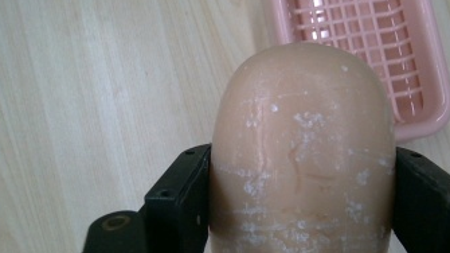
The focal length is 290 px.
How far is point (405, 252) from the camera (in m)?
0.178
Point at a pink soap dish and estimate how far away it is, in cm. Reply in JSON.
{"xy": [367, 18], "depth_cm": 17.2}
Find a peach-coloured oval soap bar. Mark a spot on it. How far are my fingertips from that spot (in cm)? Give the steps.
Where the fingertips would meet: at (292, 159), depth: about 11.2 cm
Peach-coloured oval soap bar: at (302, 156), depth: about 6.8 cm
Forward = object depth - fingertip depth = 6.8 - 11.2 = -4.4 cm
Right of the fingertips: about -0.1 cm
Down from the fingertips: about -0.3 cm
Total distance = sqrt(forward^2 + right^2 + down^2) = sqrt((-4.4)^2 + (-0.1)^2 + (-0.3)^2) = 4.4 cm
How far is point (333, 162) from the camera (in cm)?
6.9
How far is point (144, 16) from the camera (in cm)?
18.3
